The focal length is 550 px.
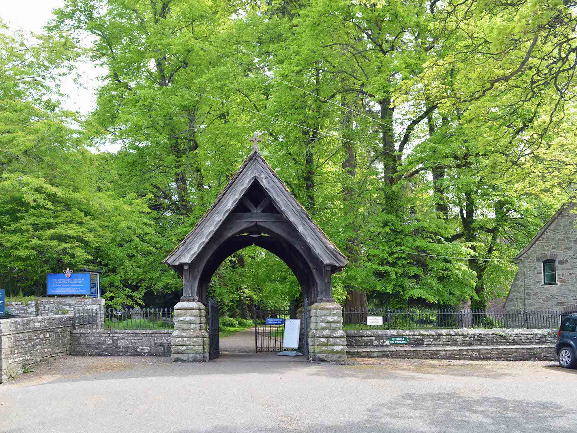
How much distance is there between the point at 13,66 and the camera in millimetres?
22881

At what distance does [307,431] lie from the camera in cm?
831

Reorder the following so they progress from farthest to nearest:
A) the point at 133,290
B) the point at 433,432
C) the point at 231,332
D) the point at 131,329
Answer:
the point at 231,332, the point at 133,290, the point at 131,329, the point at 433,432

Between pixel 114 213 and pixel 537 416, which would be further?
pixel 114 213

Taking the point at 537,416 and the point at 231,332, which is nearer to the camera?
the point at 537,416

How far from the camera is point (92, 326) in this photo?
19592mm

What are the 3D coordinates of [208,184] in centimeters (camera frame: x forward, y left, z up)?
(2788, 405, 164)

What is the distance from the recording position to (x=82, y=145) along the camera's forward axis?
21950 millimetres

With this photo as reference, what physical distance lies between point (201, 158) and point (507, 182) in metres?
14.4

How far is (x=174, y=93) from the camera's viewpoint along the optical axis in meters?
27.3

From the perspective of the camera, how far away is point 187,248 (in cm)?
1608

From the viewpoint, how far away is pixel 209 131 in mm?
27141

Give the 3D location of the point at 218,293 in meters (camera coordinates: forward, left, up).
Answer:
(26.25, 3.33, -3.65)

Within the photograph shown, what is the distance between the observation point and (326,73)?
25033 mm

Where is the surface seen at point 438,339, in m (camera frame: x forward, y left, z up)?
(19.45, -5.24, -4.27)

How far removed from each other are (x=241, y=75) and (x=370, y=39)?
20.8 feet

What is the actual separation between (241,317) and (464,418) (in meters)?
39.8

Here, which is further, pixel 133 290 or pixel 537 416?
pixel 133 290

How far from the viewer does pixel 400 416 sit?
9330 millimetres

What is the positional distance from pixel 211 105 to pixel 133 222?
27.7 feet

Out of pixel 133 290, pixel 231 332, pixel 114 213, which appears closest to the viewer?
pixel 114 213

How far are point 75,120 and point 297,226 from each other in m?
11.8

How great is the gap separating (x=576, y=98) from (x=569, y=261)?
13.8m
